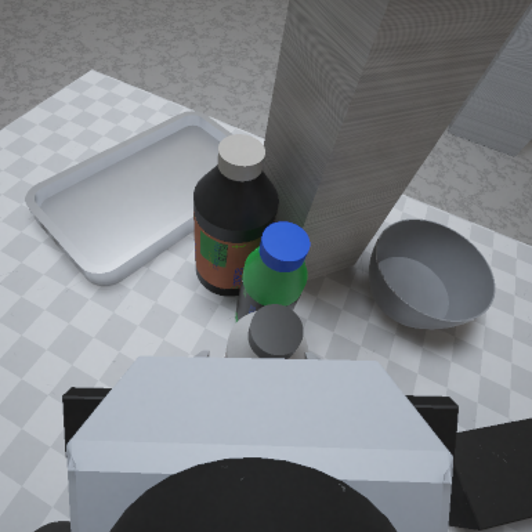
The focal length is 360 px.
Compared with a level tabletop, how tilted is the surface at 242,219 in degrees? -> 57
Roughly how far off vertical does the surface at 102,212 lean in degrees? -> 90
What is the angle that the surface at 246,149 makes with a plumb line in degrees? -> 90
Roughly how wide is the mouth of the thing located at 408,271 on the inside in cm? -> 10.1
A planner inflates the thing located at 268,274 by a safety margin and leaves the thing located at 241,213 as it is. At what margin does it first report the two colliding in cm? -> 0.5
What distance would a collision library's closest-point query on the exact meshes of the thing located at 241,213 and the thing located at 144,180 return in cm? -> 2.3
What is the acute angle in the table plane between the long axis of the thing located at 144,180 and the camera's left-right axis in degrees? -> 48
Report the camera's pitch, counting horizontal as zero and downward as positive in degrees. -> 57
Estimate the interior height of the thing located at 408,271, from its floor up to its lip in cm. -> 4.5
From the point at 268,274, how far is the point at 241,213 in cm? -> 4.6
